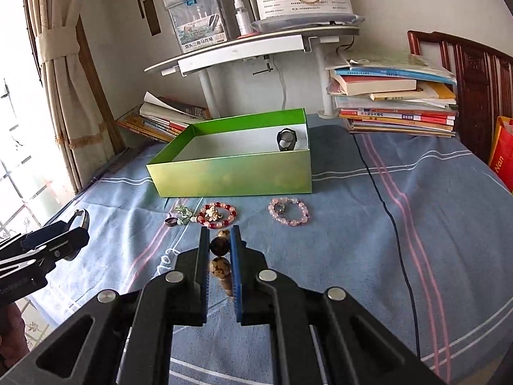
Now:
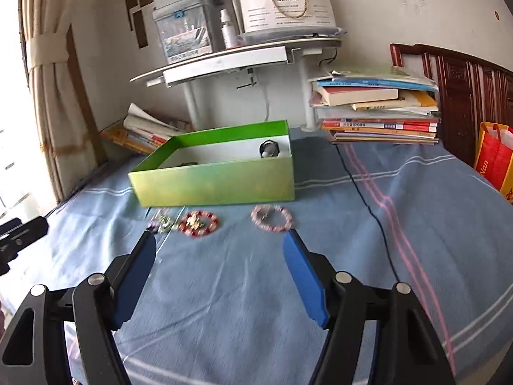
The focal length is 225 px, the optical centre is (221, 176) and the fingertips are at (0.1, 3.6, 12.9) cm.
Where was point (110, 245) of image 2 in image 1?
[130, 236]
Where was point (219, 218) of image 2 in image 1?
[237, 210]
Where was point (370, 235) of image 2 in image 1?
[384, 233]
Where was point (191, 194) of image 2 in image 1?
[209, 185]
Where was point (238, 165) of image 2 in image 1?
[256, 158]
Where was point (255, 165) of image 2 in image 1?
[272, 157]
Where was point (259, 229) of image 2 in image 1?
[277, 222]
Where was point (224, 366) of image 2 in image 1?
[238, 358]
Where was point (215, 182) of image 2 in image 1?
[232, 174]
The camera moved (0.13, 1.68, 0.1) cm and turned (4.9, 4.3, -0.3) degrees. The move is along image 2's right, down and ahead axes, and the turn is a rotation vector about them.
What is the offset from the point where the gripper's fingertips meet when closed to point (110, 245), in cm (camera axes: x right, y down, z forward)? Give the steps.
Match in image 1: (130, 236)
Lens distortion: too large to triangulate
Estimated depth ≈ 31.0 cm
Right of the camera ≈ -17.4 cm
Down from the camera ≈ 10.8 cm
Offset = (right, down, depth) − fingertips = (-17.4, 10.8, 31.0) − (0.1, 3.6, 12.9) = (-17.5, 7.2, 18.1) cm
If I closed now, would that point be between the fingertips? no
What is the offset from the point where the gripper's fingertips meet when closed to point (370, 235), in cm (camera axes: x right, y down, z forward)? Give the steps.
Match in image 1: (384, 233)
Lens distortion: too large to triangulate
Estimated depth ≈ 21.4 cm
Right of the camera ≈ 17.5 cm
Down from the camera ≈ 6.9 cm
Offset = (right, down, depth) − fingertips = (17.5, 6.9, 21.4) − (0.1, 3.6, 12.9) = (17.4, 3.3, 8.5) cm
If I closed now, would that point be between the fingertips? no
